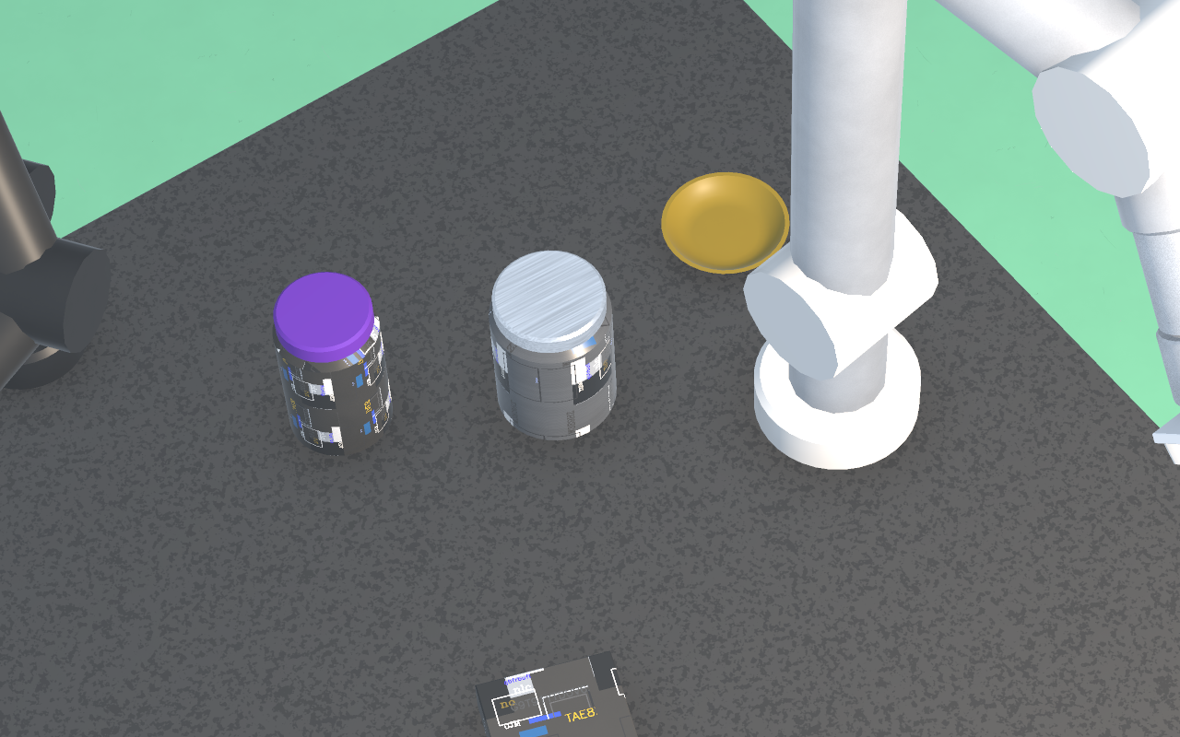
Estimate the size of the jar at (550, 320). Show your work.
Real span ≈ 12.6 cm
Edge pixels: (545, 250), (560, 439)
Span in pixels = √((560 - 545)² + (439 - 250)²) = 190 px
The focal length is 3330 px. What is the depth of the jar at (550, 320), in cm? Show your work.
Distance = focal length · real span / span in pixels = 3330 · 12.6 / 190 = 220.8 cm
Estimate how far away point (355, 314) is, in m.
2.048
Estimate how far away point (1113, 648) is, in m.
2.029
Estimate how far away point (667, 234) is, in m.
2.205
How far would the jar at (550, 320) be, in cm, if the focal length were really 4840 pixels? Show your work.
Distance = focal length · real span / span in pixels = 4840 · 12.6 / 190 = 321.0 cm
